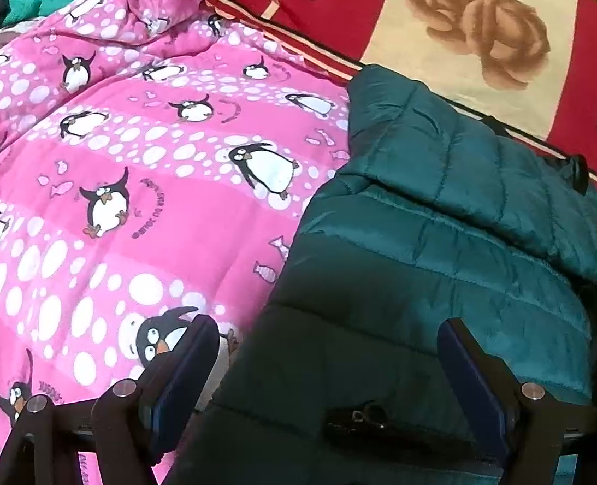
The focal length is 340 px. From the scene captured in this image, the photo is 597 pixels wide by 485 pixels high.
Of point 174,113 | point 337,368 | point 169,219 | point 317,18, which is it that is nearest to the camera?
point 337,368

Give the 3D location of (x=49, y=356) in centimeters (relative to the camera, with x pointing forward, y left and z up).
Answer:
(12.8, 12.6, -5.7)

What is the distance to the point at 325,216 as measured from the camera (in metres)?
0.18

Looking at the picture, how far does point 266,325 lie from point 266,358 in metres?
0.01

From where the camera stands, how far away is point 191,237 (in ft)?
0.59

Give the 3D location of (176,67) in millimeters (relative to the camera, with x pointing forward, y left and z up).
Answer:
(353, 153, 211)

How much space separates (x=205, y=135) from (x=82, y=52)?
214 mm

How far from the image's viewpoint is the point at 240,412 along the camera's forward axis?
0.362 feet

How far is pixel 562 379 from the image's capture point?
13.5 cm

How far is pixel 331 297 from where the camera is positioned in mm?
148

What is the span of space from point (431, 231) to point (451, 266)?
25 millimetres

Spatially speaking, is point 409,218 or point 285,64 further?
point 285,64

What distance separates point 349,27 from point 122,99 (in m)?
0.28

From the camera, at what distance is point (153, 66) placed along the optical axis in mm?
349

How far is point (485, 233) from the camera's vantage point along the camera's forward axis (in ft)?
0.63

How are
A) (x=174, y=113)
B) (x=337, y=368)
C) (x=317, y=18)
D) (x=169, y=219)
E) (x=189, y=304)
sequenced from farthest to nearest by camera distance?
(x=317, y=18) > (x=174, y=113) > (x=169, y=219) > (x=189, y=304) > (x=337, y=368)

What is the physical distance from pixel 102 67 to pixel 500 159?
0.42 meters

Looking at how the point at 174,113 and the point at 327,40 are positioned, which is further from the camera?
the point at 327,40

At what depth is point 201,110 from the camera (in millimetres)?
287

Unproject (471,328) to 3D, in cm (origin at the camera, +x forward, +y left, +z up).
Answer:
(15.1, -8.7, -4.4)

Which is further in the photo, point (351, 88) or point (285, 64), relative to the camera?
point (285, 64)

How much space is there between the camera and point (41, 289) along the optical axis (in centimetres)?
14.7

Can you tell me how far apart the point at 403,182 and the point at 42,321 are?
8.87 inches
